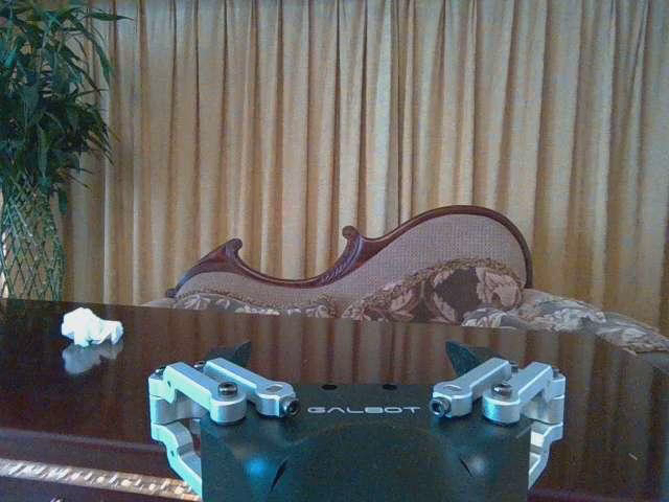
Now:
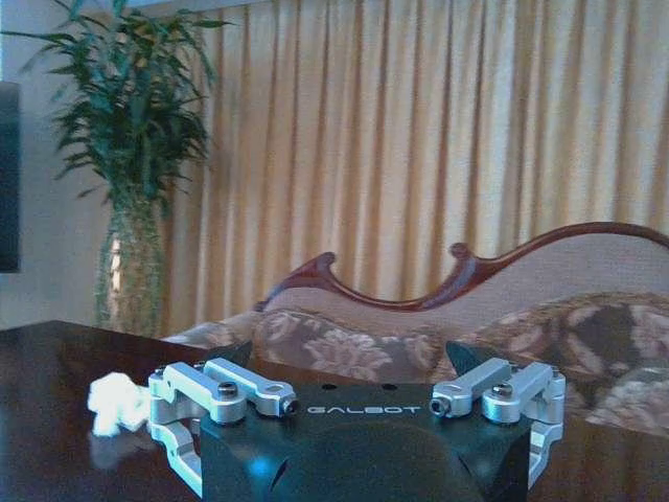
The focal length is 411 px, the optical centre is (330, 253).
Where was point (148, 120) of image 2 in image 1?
[42, 111]
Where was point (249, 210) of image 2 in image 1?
[153, 203]
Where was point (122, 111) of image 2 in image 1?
[11, 101]
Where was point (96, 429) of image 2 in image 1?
[74, 343]
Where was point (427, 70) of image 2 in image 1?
[319, 74]
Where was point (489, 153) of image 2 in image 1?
[374, 149]
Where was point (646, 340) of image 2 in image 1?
[485, 292]
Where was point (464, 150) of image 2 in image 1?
[353, 146]
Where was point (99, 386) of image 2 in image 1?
[71, 316]
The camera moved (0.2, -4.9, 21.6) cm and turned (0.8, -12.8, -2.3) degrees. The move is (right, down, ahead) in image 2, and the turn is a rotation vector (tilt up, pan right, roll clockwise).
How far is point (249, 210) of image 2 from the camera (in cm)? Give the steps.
In image 1: (153, 203)
Lens distortion: small
Without the rotation = (153, 203) rotated by (-0.8, 12.8, 2.3) degrees = (256, 207)
Disparity in x = 256 - 249 = 7 px, too small to triangulate
Estimated depth ~ 256.0 cm
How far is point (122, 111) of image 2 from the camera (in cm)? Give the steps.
In image 1: (11, 101)
Lens distortion: small
Without the rotation = (11, 101) rotated by (-0.8, 12.8, 2.3) degrees = (144, 117)
Disparity in x = 144 - 122 = 22 px
Pixels from centre = 144 - 330 = -186 px
Depth = (focal length * move right - pixels from centre * move ahead) / disparity = (411 * 0.2 - (-186) * 21.6) / 22 = (82.2 - (-4017.6)) / 22 = 4099.8 / 22 = 186.4 cm
